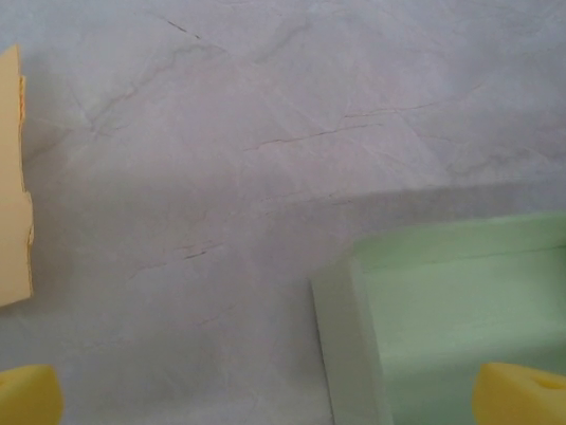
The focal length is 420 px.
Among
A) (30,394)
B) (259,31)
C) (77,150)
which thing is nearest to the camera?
(30,394)

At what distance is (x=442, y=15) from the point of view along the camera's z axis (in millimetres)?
251

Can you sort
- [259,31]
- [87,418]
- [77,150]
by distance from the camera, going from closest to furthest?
[87,418] → [77,150] → [259,31]

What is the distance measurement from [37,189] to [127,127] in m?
0.046

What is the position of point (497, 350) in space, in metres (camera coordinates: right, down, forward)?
(0.097, 0.063, 0.189)

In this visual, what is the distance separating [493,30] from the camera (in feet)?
0.844

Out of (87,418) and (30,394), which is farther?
(87,418)

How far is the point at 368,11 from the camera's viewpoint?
23.8 centimetres

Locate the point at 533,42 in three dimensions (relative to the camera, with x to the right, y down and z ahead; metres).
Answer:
(0.152, -0.103, 0.262)

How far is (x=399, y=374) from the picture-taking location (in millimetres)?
175

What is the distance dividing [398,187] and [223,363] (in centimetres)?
11.6

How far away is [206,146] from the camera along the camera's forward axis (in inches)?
7.40

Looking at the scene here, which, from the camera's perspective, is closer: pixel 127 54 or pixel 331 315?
pixel 331 315

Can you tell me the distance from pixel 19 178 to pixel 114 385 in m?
0.081

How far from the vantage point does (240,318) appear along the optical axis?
0.167m

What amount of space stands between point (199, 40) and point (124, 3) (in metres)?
0.041

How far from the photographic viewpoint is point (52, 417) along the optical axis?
0.087 metres

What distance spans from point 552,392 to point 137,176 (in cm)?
15.7

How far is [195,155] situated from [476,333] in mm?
150

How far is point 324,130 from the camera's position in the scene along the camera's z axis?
20.6 centimetres

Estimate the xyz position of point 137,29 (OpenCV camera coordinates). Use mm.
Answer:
(-70, -88, 199)

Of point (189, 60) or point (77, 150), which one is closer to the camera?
point (77, 150)

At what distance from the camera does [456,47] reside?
246mm
